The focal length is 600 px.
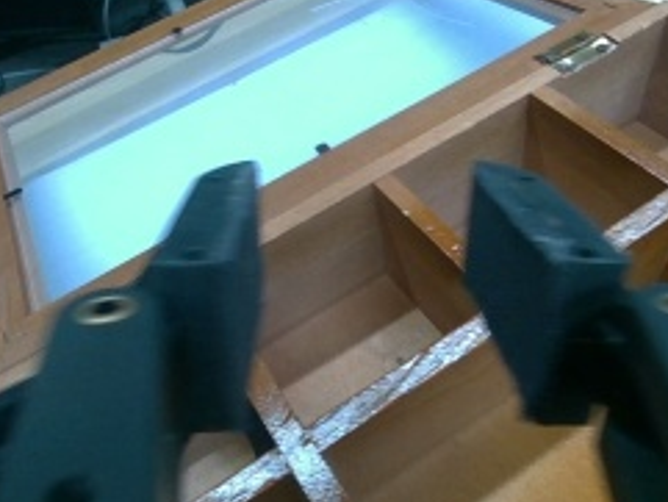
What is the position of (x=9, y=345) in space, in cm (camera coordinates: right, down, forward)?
(-9.6, 2.8, 17.6)

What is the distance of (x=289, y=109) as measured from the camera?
0.294 meters

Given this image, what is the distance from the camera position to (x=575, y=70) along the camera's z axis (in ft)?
0.673

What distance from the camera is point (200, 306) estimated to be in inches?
3.18

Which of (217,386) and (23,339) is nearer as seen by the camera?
(217,386)

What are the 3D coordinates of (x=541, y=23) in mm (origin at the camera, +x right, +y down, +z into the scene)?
(85, -93, 245)

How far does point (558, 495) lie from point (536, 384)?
103 millimetres

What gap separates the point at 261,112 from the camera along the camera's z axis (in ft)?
0.972

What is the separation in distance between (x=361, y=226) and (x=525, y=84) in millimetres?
74

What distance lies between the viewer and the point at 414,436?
16.7 cm

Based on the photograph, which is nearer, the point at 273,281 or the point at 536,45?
the point at 273,281

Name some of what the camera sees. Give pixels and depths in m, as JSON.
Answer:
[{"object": "lid pane", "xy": [300, 87], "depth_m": 0.303}, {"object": "wooden dividers", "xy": [591, 128], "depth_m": 0.186}]

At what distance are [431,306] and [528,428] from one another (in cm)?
4.8

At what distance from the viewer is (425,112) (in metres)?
0.206

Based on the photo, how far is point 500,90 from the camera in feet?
0.674

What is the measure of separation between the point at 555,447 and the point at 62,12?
143.3cm

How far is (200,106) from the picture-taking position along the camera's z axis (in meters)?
0.306

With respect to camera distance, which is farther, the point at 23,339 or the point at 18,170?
the point at 18,170
